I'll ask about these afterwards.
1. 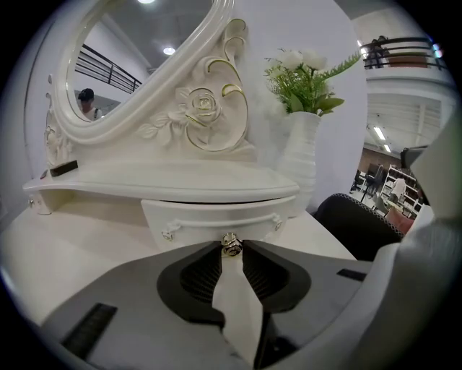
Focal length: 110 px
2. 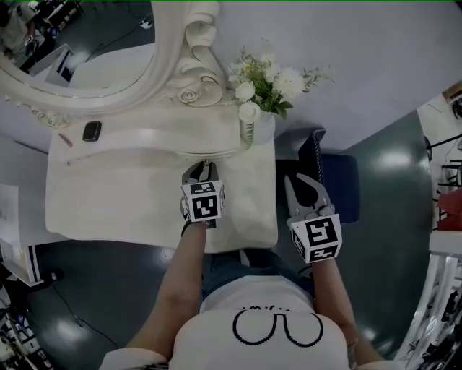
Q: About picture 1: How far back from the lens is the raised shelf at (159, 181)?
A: Around 10.0 cm.
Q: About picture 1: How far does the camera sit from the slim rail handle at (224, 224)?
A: The slim rail handle at (224, 224) sits about 10.4 cm away.
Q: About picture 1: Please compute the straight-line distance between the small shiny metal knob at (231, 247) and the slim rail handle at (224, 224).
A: Best guess: 2.4 cm.
